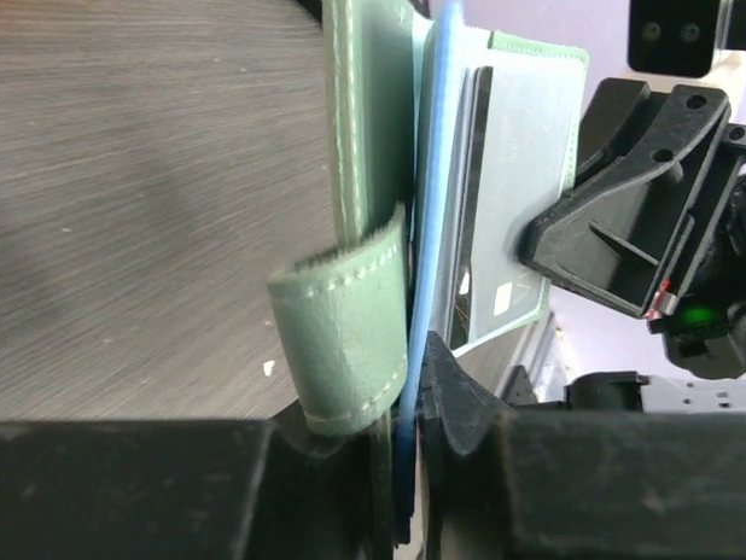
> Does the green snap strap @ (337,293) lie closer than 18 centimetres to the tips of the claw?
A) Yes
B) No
A
